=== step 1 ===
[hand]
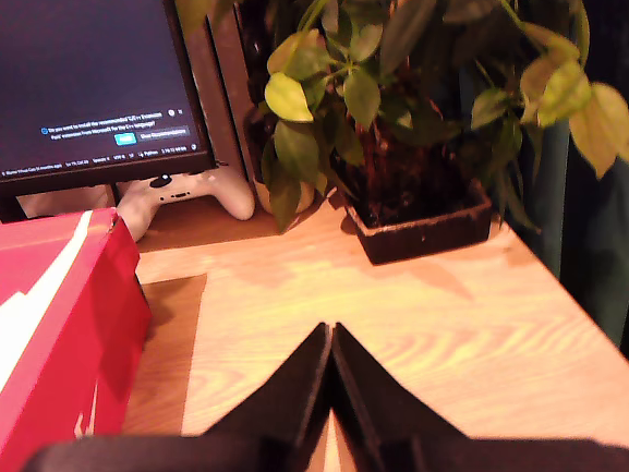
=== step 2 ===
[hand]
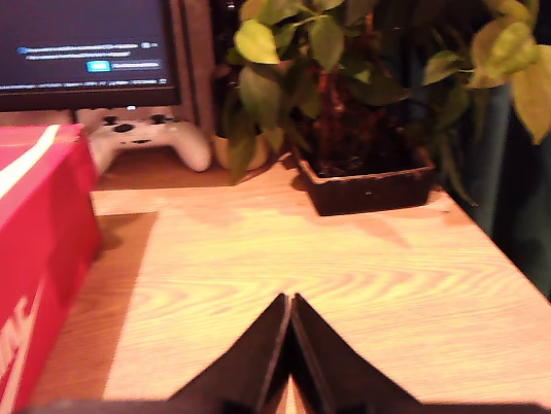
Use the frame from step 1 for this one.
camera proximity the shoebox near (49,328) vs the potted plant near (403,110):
the shoebox
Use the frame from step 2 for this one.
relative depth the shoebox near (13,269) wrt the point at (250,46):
-13 cm
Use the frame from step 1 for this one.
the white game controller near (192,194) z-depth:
56 cm
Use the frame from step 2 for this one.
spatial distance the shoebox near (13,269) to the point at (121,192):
26 cm
